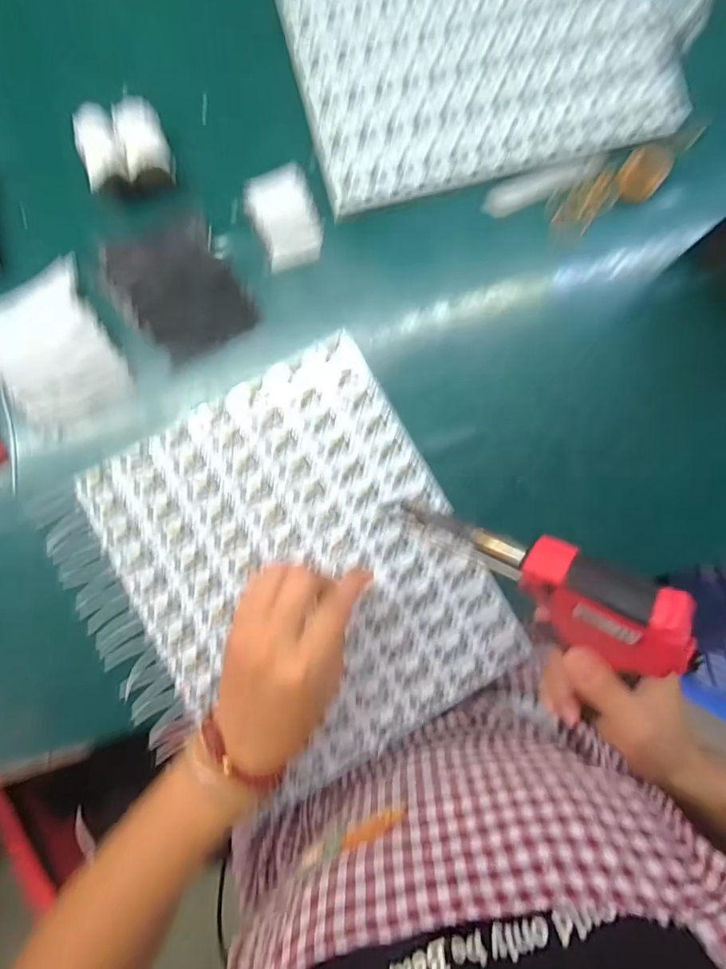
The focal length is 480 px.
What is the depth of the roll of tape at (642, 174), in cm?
39.0
